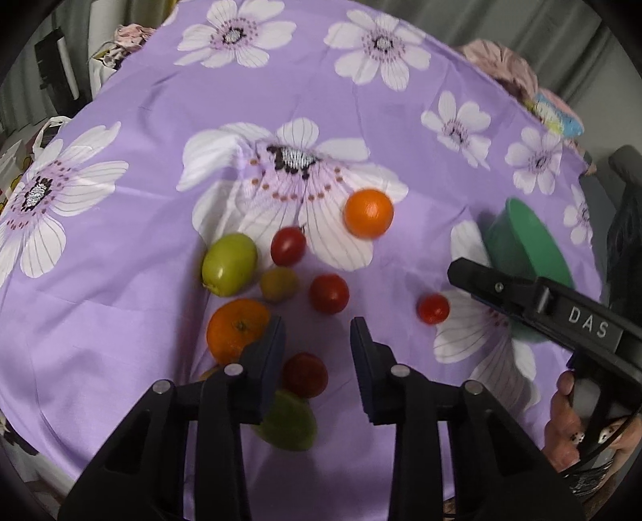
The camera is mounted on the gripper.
how far the purple flowered cloth at column 120, row 225 from the red tomato at column 305, row 375
Tell me briefly. roughly 18.4 cm
what depth is the small yellowish fruit at column 279, row 283 at
Tell me briefly. Close to 15.5 cm.
Is the purple flowered cloth at column 120, row 225 in front of the orange at column 238, row 329, as seen from the camera? Write 1 for yes and 0 for no. 0
Any idea how far the green fruit at column 289, row 421 is from the spot at column 329, row 154? Tell me briefly. ~25.7 cm
How far from the camera would you say the red tomato at column 305, row 375 is? Tell me briefly. Depth: 12.7 cm.
Camera distance of the green fruit at column 289, row 421? Tell me briefly. 10.5 cm.
Taking depth into account, what's the distance between the small yellowish fruit at column 279, row 283 and the orange at column 238, row 329? Tell me briefly. 4.5 cm
